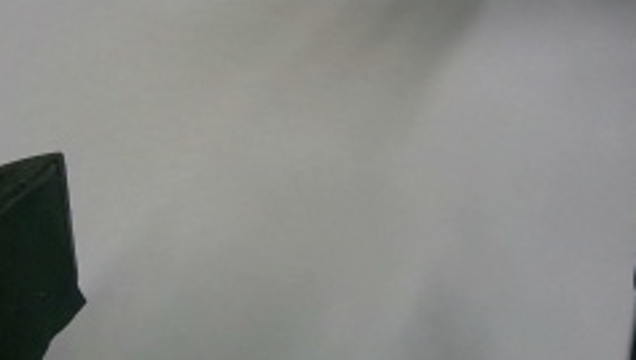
Answer this for the image: the spot at <240, 25> closer to the camera than the spot at <114, 146>? Yes or no?
Answer:
No.
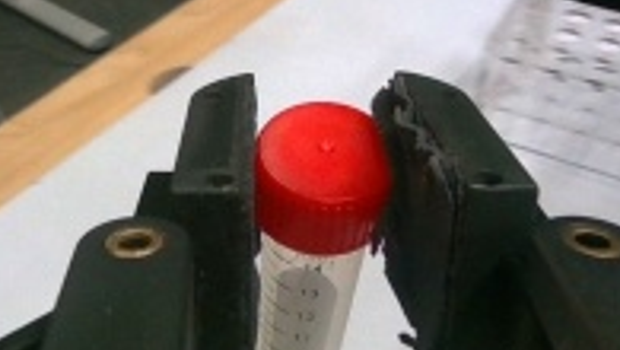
Answer this for the image: the spot at <589, 272> closer to the camera than the spot at <20, 20>? Yes or no?
Answer:
Yes.
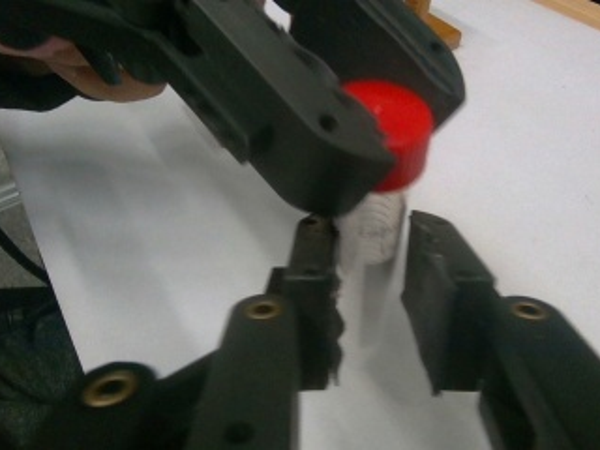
Answer this for the image: the spot at <563, 165> closer to the camera than the spot at <329, 304>? Yes or no?
Answer:
No.
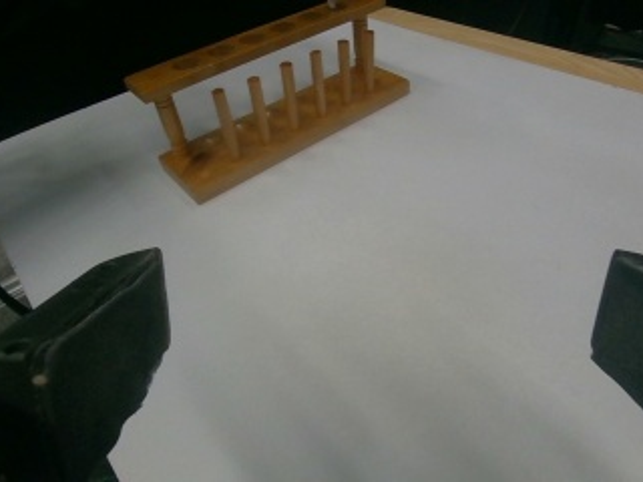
Answer this for the image: the spot at <489, 310> closer to the camera than the spot at <119, 133>? Yes or no?
Answer:
Yes.
